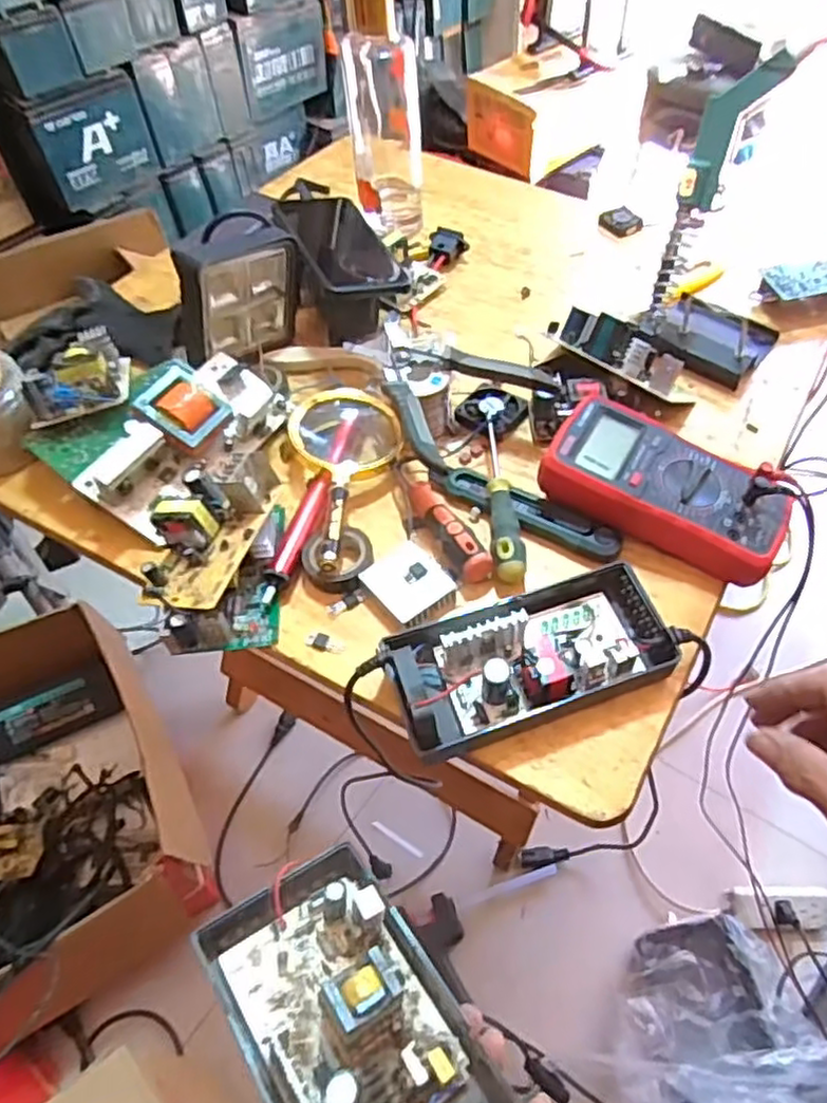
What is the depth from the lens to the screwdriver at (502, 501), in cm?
54.9
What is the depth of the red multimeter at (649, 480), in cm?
54.8
